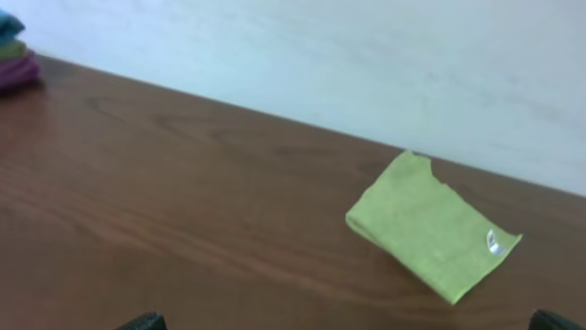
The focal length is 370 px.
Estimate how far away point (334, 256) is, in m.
0.43
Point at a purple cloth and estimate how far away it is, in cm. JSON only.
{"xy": [15, 72], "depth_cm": 54.1}
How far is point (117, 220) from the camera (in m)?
0.41
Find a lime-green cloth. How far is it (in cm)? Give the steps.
Pixel: (409, 215)
Endpoints: (376, 181), (487, 275)
Span in the image = sqrt((487 - 376)^2 + (275 - 181)^2) = 145 px
True span ≈ 19.2 cm
Distance from the camera = focal length * true span / span in the image = 370 * 19.2 / 145 = 49.0 cm
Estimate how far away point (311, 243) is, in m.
0.44
